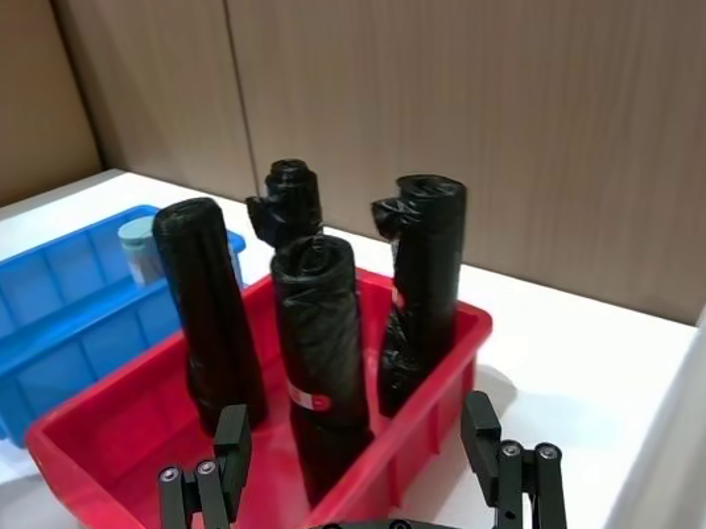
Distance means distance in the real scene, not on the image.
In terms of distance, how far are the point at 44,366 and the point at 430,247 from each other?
10.97 inches

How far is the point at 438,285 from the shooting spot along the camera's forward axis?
31.8 cm

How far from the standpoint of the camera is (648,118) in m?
0.391

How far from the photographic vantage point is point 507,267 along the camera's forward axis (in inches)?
20.74

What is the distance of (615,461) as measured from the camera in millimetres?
331

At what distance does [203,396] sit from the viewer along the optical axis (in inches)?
13.58

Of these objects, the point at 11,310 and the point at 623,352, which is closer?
the point at 623,352

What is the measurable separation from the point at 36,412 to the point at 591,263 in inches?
18.30

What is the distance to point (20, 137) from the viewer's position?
0.819 meters

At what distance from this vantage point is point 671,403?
8.95 inches

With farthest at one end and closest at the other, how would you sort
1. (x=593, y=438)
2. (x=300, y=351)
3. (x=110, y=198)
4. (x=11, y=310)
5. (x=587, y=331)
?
(x=110, y=198), (x=11, y=310), (x=587, y=331), (x=593, y=438), (x=300, y=351)

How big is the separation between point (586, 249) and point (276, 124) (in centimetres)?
38.4

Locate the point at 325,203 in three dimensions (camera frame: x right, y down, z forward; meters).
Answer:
(-0.035, -0.076, 0.646)

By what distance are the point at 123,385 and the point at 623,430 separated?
0.328m

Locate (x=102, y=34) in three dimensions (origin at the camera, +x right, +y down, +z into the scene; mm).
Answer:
(-382, -350, 770)

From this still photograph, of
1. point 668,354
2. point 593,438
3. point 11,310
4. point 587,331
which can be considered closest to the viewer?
point 593,438

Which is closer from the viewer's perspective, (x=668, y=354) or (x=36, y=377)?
(x=36, y=377)

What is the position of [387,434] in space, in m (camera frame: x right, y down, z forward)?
(0.018, 0.088, 0.271)

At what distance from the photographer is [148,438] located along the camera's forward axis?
34.8 cm

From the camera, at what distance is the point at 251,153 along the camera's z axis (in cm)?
69.3

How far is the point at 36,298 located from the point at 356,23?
1.360 ft

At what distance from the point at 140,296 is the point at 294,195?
0.504 feet

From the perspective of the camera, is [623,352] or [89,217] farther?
[89,217]
